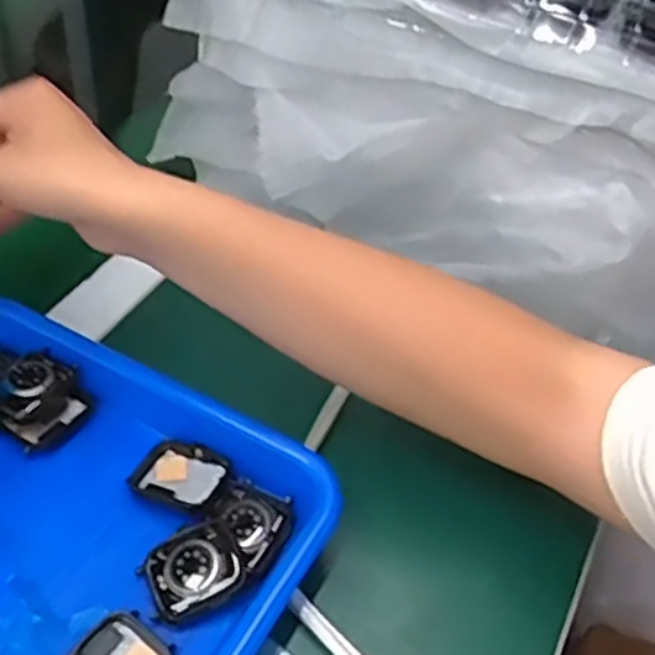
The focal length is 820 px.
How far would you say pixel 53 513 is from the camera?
37.3 cm

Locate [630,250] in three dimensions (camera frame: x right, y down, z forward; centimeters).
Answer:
(15.1, -3.9, 41.6)

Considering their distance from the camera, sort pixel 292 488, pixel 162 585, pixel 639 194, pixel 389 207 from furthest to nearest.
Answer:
pixel 389 207 > pixel 639 194 > pixel 292 488 > pixel 162 585

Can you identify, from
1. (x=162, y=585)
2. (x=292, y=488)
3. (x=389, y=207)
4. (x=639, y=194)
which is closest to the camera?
(x=162, y=585)

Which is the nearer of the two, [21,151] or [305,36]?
[21,151]

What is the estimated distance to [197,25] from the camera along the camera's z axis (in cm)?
43.8

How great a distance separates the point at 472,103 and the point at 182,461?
23.1cm

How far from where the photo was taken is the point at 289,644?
36.7 centimetres

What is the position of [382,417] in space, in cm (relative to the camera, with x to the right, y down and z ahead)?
(2.7, 4.4, 40.8)

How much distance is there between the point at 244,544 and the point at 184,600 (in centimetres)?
3.5

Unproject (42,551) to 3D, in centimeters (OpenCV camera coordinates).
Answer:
(-12.7, 10.0, 36.2)

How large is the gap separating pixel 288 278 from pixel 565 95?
163 mm

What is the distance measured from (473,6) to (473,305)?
0.480 feet

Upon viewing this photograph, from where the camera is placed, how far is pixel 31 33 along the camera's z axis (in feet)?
5.187

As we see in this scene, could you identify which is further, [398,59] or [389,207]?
[389,207]

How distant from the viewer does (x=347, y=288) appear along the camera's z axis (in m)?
0.372

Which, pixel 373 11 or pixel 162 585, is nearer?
pixel 162 585

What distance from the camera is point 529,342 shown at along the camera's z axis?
14.62 inches

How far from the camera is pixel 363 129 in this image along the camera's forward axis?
45.5 cm

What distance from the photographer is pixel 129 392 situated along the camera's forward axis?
420mm

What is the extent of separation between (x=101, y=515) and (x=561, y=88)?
0.297 meters

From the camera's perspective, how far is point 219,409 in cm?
40.2

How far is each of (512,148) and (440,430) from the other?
0.500 feet
